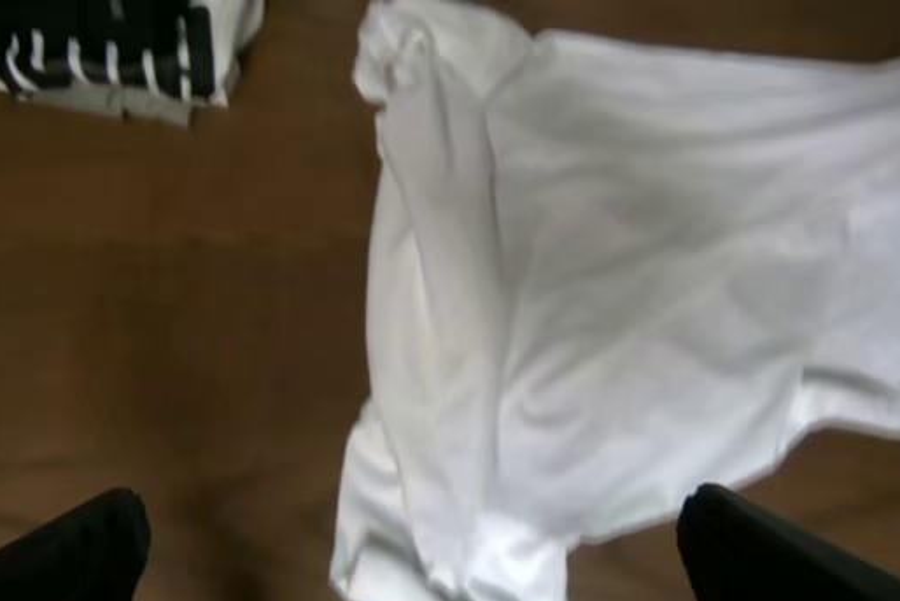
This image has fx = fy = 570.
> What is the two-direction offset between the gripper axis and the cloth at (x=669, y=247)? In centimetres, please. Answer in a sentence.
Go 19.2cm right and 7.1cm down.
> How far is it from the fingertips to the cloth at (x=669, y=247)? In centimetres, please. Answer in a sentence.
That's about 39.6cm.
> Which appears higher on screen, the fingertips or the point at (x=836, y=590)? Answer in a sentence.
In the image, the fingertips appear higher than the point at (x=836, y=590).
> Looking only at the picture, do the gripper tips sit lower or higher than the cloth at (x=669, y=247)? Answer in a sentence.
The gripper tips are lower in the picture.
